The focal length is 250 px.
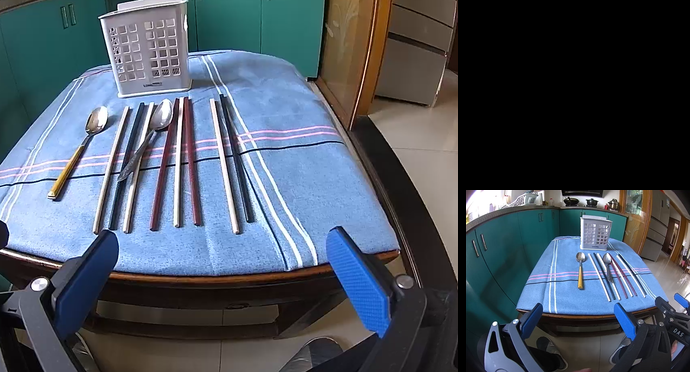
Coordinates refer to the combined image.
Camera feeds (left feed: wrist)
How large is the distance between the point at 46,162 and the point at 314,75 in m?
1.740

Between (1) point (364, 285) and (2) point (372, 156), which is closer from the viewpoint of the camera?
(1) point (364, 285)

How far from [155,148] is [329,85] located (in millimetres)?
1458

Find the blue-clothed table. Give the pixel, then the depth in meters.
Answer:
[308, 189], 0.247 meters

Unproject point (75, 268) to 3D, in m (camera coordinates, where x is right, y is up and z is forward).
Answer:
(-0.055, -0.031, 0.074)

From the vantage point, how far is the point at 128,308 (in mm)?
598

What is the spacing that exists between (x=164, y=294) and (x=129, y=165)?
146 millimetres

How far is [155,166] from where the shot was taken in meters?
0.274

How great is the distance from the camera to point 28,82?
579 millimetres

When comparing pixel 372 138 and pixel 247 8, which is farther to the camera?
pixel 247 8

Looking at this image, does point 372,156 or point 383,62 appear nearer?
point 372,156

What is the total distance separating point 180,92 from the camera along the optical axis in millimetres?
403

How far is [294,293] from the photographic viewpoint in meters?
0.206

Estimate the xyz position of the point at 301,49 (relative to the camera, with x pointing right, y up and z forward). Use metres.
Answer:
(0.504, 0.908, 1.448)

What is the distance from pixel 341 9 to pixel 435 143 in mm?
995

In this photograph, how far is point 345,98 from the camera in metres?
1.195

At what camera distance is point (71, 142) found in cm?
30.7

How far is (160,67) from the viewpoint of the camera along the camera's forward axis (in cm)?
37.0
